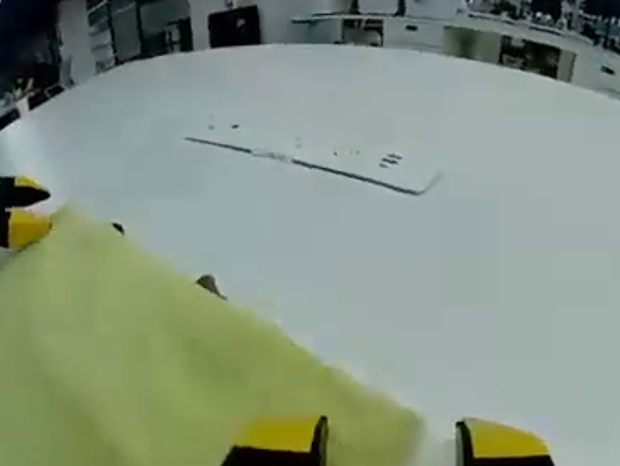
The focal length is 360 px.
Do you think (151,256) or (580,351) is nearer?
(580,351)

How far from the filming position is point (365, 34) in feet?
8.284

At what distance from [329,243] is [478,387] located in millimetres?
124

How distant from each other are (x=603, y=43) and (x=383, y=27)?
3.823 meters

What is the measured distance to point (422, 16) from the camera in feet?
6.006

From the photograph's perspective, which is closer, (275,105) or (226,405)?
(226,405)

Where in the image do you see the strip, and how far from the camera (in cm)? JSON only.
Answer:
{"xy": [315, 160], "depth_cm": 31.1}

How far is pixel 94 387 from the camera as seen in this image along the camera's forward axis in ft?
0.473

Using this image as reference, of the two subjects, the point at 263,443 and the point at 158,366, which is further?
the point at 158,366

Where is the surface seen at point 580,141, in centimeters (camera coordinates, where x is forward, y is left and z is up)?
(31.5, -30.2, 11.3)

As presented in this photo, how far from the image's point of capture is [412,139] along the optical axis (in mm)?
327

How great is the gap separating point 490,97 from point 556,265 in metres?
0.345

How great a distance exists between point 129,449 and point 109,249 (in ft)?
0.476

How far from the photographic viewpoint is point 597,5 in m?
2.968

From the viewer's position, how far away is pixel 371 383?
0.478ft

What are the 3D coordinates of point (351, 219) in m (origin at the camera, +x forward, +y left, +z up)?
(0.239, -0.028, 0.009)

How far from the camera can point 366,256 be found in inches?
8.21

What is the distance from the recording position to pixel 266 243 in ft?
0.755

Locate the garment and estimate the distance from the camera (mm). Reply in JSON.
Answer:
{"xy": [127, 378], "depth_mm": 147}
